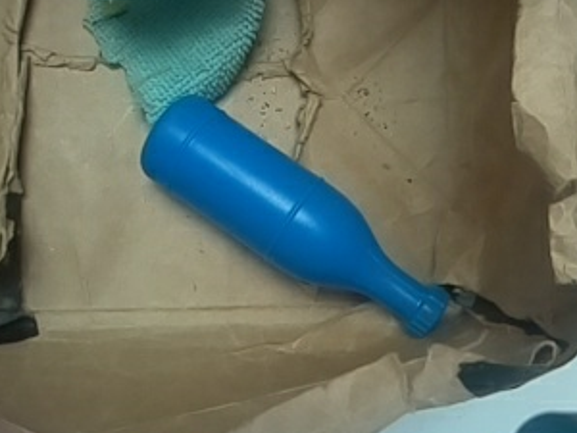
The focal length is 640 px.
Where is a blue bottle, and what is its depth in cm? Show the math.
Location: (266, 199)
Opposite edges: (156, 125), (439, 318)
Span in the image = √((439 - 156)² + (318 - 125)²) = 343 px
True span ≈ 11.5 cm
Depth = focal length × true span / span in the image = 640 × 11.5 / 343 = 21.5 cm
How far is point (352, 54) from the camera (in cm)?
23.1
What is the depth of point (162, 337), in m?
0.24
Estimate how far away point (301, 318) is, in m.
0.24
